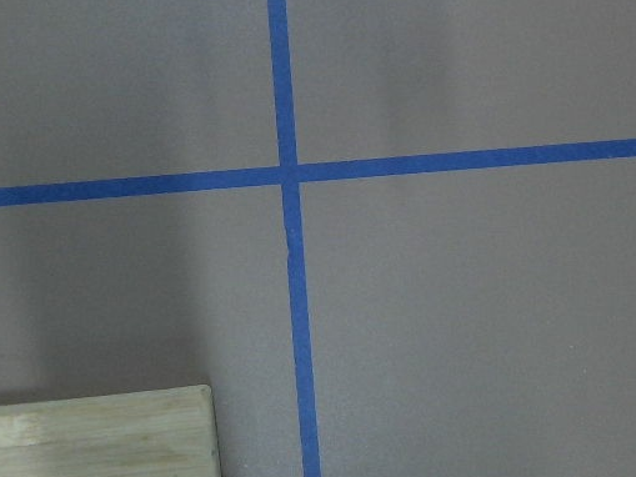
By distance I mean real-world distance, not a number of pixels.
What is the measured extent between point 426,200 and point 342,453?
0.501 ft

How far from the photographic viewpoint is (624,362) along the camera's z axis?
33.6 centimetres

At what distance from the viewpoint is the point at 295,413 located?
0.332 m

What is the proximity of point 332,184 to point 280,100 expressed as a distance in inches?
2.12

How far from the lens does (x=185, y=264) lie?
0.321 meters

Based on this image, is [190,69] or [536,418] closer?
[190,69]

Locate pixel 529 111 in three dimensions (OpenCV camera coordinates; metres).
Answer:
(0.116, -0.070, 0.318)

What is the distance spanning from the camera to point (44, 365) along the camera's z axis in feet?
1.066

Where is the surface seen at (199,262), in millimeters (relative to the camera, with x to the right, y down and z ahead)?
(-66, 14, 321)

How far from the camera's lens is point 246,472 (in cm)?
33.5

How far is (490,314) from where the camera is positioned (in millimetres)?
330

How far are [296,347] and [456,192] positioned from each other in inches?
4.91

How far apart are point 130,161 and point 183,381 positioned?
0.127 metres

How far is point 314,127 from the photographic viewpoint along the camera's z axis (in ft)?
1.034

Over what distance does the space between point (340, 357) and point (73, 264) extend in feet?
0.519

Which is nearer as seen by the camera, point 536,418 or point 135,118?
point 135,118

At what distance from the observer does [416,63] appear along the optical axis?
1.027 feet

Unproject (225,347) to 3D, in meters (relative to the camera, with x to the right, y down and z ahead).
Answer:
(-0.052, 0.062, 0.327)

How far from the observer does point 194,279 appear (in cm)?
32.2

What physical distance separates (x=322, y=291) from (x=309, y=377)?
0.050 meters

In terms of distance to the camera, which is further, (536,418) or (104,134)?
(536,418)
